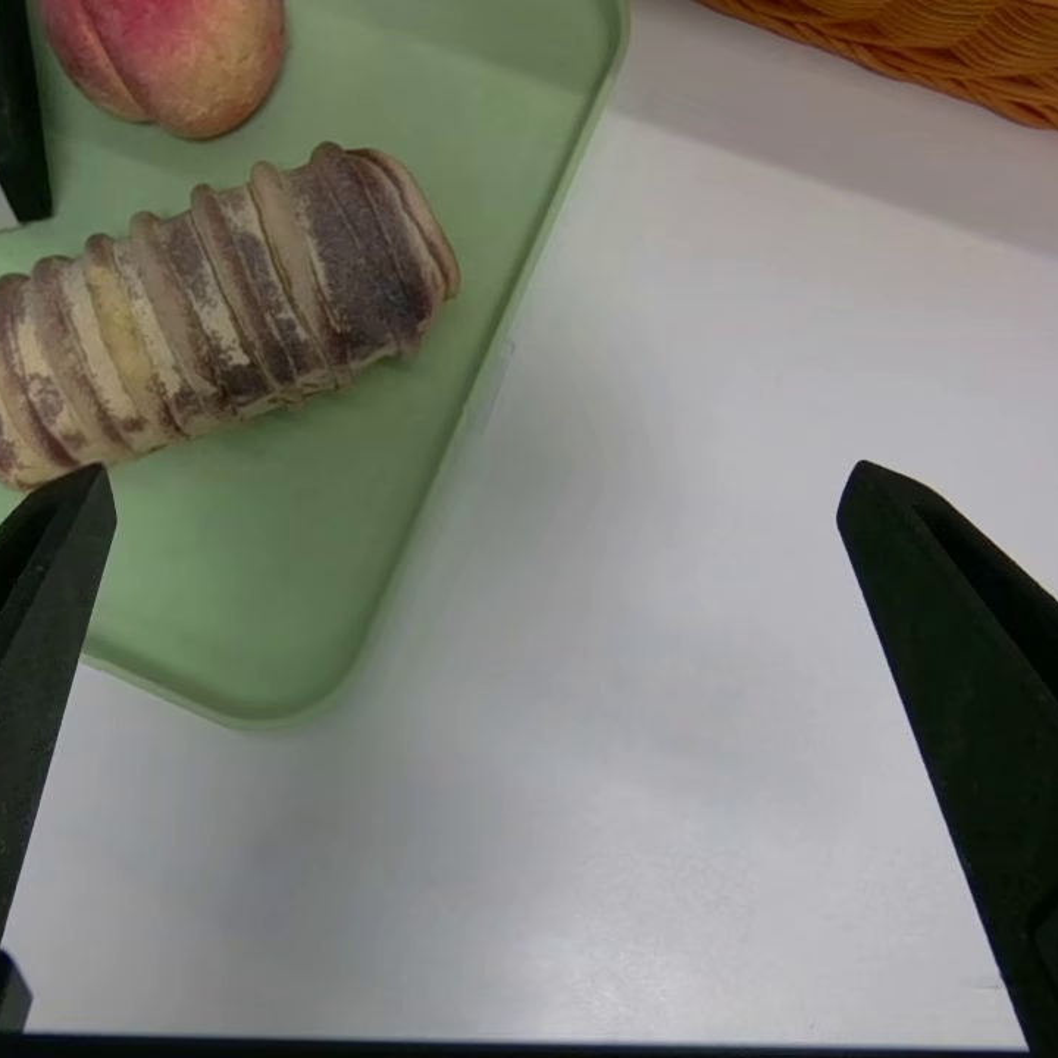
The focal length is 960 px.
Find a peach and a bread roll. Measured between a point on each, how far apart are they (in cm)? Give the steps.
Peach: pixel (171, 60), depth ≈ 26.6 cm
Bread roll: pixel (216, 318), depth ≈ 26.2 cm
Difference in the image plane ≈ 7.4 cm
Depth difference = 26.6 - 26.2 = 0.4 cm
Total distance = √(difference in the image plane² + depth difference²) = √(7.4² + 0.4²) = 7.4 cm
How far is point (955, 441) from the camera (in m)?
0.28
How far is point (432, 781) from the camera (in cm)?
28.1
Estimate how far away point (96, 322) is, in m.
0.26
